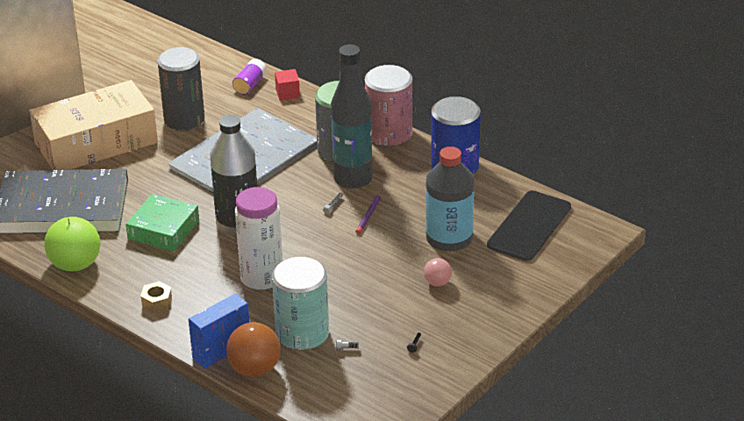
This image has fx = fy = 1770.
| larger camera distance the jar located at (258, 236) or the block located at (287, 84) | the block |
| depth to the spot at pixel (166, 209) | 2.63 meters |
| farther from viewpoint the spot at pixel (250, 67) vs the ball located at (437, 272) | the spot at pixel (250, 67) |
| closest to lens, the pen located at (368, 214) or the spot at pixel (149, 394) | the pen located at (368, 214) |
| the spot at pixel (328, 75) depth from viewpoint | 4.46 meters |
